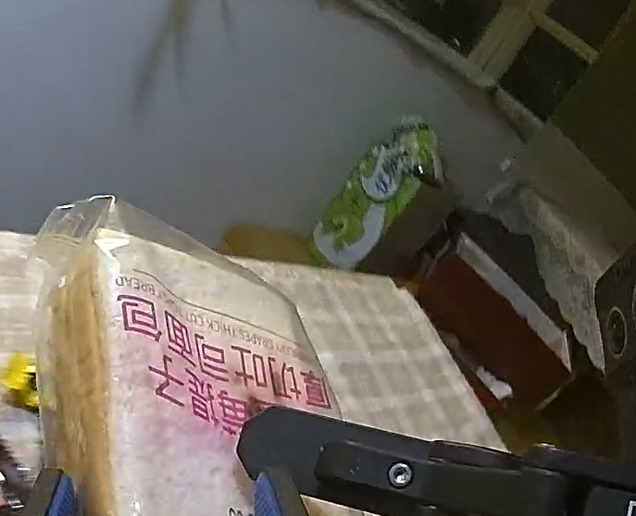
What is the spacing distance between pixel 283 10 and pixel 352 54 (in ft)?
0.477

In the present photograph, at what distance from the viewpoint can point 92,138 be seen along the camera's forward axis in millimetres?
700

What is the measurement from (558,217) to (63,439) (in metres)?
1.352

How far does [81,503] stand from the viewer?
100 millimetres

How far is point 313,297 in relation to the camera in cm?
43.0

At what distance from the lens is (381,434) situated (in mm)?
121

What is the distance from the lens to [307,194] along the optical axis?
0.995 m

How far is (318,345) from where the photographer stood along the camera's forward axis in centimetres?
38.5

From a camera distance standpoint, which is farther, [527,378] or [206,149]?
[527,378]

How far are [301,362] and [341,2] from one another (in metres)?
0.708

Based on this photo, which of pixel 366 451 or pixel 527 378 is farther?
pixel 527 378

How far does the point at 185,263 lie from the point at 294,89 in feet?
2.335

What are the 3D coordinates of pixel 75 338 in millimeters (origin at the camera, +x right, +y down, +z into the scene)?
(-55, 18, 121)

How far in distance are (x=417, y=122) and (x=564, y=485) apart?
0.933 meters

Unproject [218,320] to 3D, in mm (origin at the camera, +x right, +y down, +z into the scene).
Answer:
(-27, 17, 154)

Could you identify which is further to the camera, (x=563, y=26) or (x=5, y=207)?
(x=563, y=26)

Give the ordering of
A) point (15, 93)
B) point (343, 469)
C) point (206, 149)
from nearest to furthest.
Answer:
point (343, 469)
point (15, 93)
point (206, 149)

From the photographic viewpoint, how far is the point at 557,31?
195.2 centimetres

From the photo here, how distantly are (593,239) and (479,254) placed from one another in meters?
0.551

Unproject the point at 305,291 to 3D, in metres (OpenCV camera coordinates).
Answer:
(-0.009, 0.025, 0.432)

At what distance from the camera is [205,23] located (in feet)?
2.232

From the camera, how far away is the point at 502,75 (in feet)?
7.061

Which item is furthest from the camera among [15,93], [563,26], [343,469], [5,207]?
[563,26]
